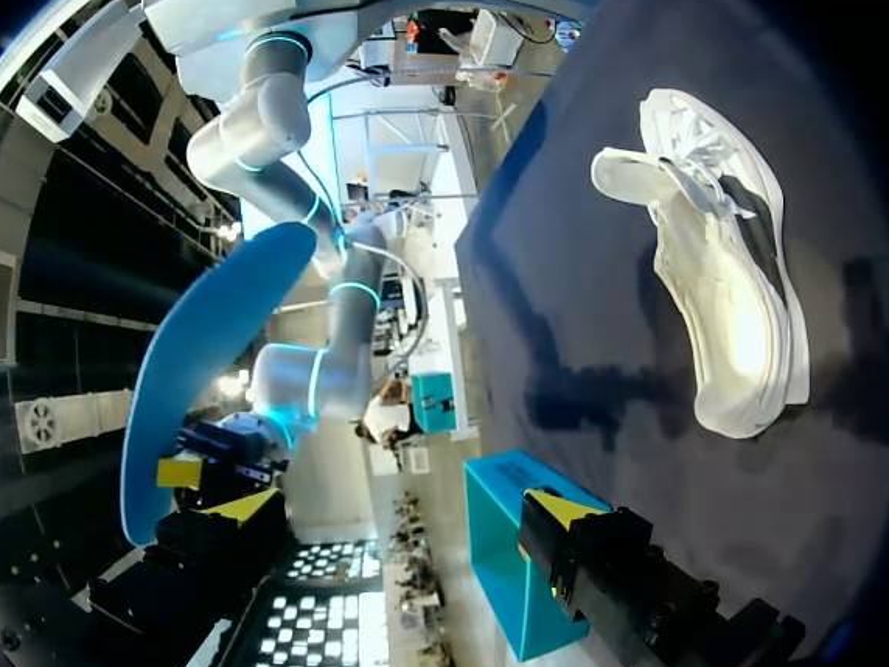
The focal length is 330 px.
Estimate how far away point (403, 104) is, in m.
2.648
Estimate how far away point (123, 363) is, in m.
3.612
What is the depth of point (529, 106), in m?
1.382
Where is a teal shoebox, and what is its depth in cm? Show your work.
Pixel: (432, 398)
Endpoints: (430, 373), (436, 432)
Size in pixels = √((436 - 430)² + (432 - 373)²) = 59 px
Physical size ≈ 29.3 cm
Distance = focal length × physical size / size in pixels = 330 × 29.3 / 59 = 163.9 cm
